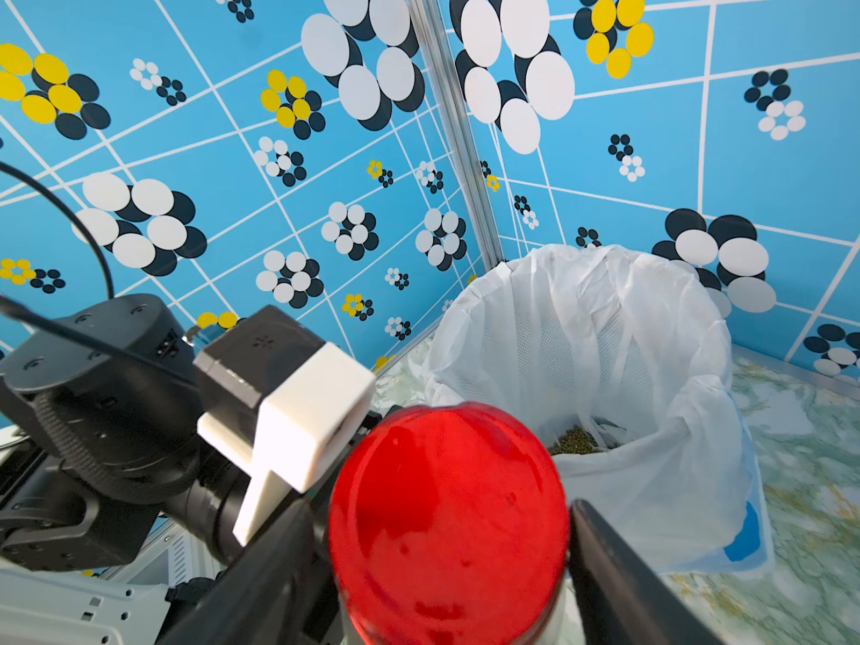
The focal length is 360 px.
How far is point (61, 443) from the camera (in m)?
0.151
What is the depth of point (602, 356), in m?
0.422
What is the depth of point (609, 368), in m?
0.425
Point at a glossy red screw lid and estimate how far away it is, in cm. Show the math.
Position in the image: (448, 522)
Edge pixels: (329, 527), (567, 521)
Apparent size = √((567 - 329)² + (527 - 521)²) = 238 px
Actual size ≈ 5.5 cm
Distance = focal length × actual size / apparent size = 360 × 5.5 / 238 = 8.3 cm
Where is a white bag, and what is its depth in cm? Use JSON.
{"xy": [587, 337], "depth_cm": 42.1}
